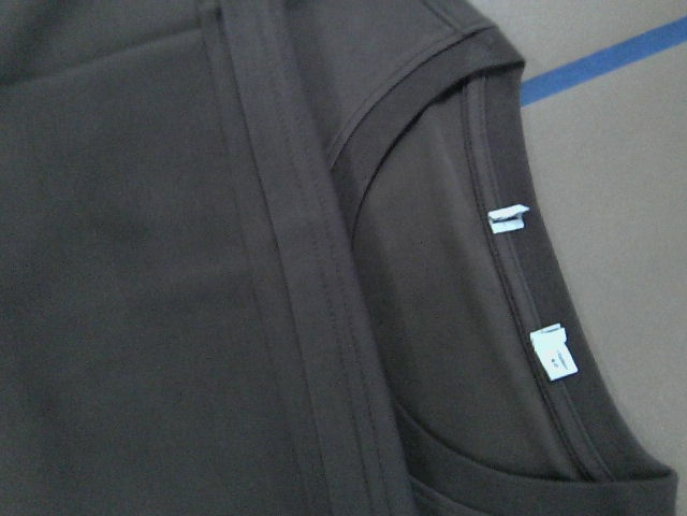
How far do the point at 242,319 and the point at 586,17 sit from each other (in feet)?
0.616

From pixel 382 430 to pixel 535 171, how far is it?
0.118 metres

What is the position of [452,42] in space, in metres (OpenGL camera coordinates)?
(0.045, 0.089, -0.207)

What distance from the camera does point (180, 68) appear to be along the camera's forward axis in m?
0.213

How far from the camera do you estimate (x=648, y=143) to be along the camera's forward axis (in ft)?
0.650

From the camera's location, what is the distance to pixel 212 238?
20.3cm

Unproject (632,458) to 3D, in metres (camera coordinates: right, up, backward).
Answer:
(0.106, -0.074, -0.182)

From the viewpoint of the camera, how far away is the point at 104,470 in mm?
194

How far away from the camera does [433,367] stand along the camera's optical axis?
0.628 ft

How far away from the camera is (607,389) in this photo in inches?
7.36

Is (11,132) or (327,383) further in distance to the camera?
(11,132)

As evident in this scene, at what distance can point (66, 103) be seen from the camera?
21.4cm

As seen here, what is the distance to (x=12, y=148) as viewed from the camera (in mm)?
213

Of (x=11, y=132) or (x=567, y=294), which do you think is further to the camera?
(x=11, y=132)

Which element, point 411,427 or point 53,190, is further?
point 53,190

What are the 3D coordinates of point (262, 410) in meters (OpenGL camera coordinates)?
(-0.032, -0.060, -0.194)

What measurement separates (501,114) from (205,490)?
0.189 m

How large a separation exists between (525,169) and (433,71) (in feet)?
0.182

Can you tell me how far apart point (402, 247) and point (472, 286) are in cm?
3.1

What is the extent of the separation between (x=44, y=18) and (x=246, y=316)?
16.2 centimetres

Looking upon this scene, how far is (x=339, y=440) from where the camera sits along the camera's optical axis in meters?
0.190
